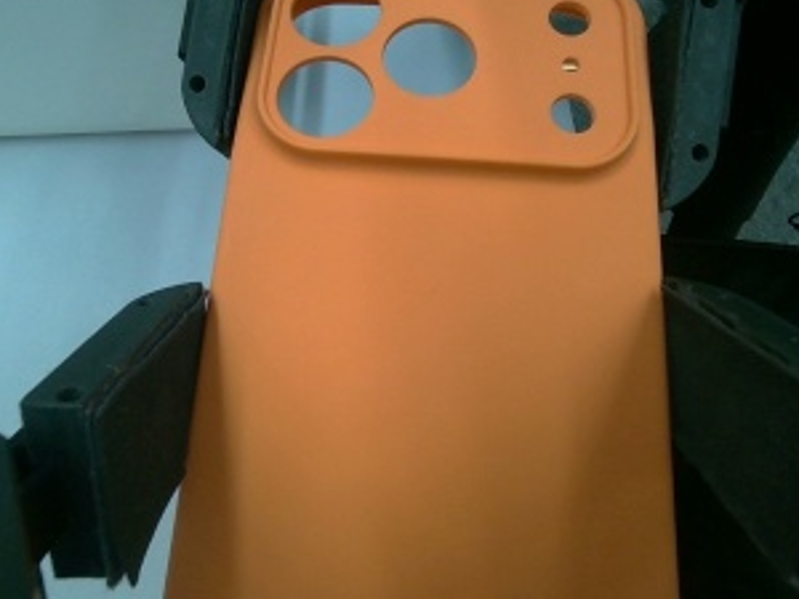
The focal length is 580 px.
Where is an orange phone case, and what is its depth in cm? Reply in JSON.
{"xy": [430, 459], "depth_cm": 8.0}
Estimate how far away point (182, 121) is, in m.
0.243
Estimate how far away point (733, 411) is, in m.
0.070
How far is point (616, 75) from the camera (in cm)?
9.7
